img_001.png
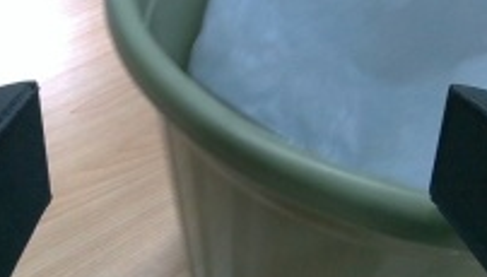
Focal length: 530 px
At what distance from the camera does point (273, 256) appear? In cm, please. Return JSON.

{"value_cm": 16.6}

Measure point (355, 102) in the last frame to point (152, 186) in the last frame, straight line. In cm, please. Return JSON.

{"value_cm": 19.4}

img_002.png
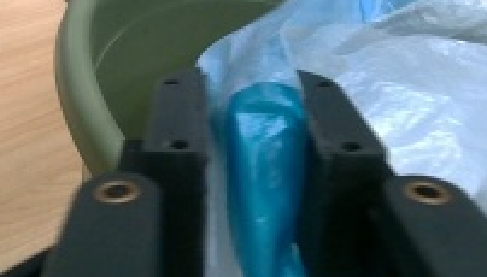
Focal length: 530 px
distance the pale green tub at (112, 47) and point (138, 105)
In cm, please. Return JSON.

{"value_cm": 4.1}

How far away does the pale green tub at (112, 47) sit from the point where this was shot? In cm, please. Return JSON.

{"value_cm": 20.0}

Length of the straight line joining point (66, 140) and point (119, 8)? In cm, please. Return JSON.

{"value_cm": 21.4}

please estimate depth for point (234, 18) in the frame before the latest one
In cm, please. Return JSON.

{"value_cm": 21.5}

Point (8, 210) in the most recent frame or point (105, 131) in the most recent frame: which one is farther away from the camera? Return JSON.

{"value": "point (8, 210) in the most recent frame"}

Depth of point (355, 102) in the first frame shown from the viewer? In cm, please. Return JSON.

{"value_cm": 19.8}

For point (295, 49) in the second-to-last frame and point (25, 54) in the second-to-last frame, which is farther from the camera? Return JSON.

{"value": "point (25, 54) in the second-to-last frame"}

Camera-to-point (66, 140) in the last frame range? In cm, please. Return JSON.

{"value_cm": 38.3}

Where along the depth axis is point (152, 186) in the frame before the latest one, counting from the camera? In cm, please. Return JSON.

{"value_cm": 35.6}

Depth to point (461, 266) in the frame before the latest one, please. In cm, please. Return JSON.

{"value_cm": 14.3}

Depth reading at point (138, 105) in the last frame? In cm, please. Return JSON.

{"value_cm": 23.6}

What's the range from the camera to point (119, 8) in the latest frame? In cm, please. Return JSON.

{"value_cm": 19.4}

